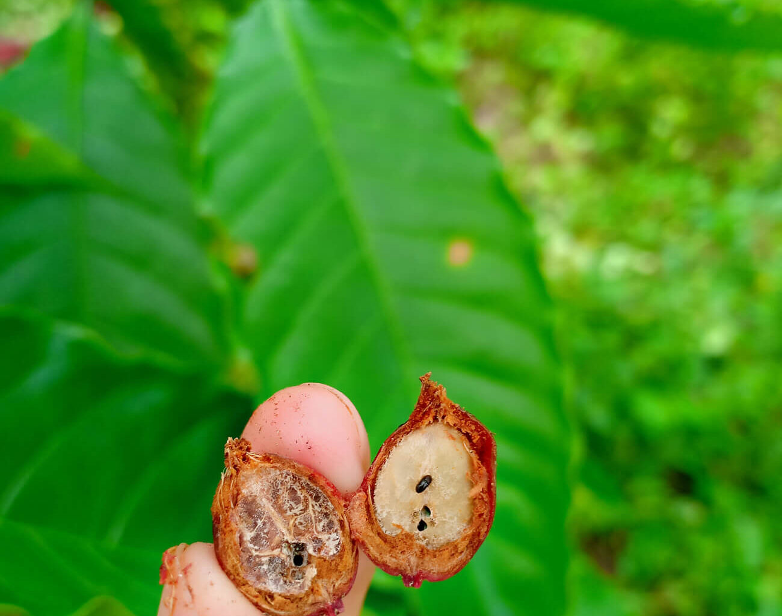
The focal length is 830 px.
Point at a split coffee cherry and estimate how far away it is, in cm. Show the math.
Location: (427, 492)
Opposite edges: (404, 582), (454, 404)
Size in the image = sqrt((454 - 404)^2 + (582 - 404)^2) = 185 px
Real size ≈ 1.8 cm
Distance from the camera = focal length * real size / size in the image = 830 * 1.8 / 185 = 8.1 cm
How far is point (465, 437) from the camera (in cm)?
8.2
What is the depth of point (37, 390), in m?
0.106
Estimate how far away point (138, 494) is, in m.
0.107
